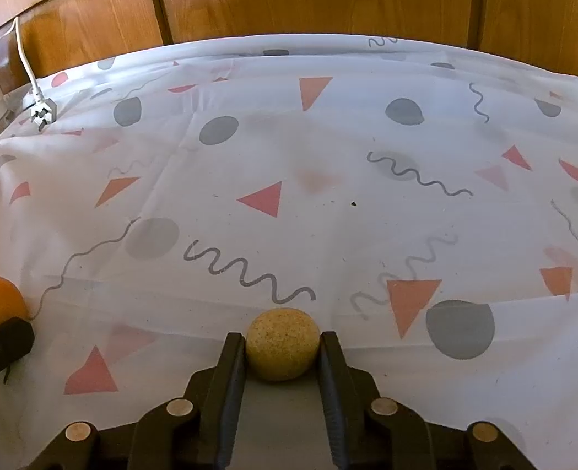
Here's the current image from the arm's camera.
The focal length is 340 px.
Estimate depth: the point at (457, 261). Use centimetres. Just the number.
14.4

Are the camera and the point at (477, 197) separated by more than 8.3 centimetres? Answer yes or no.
Yes.

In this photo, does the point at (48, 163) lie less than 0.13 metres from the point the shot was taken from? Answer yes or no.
No.

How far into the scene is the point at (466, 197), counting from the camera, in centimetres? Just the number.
17.6

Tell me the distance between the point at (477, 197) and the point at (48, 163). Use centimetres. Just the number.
32.1

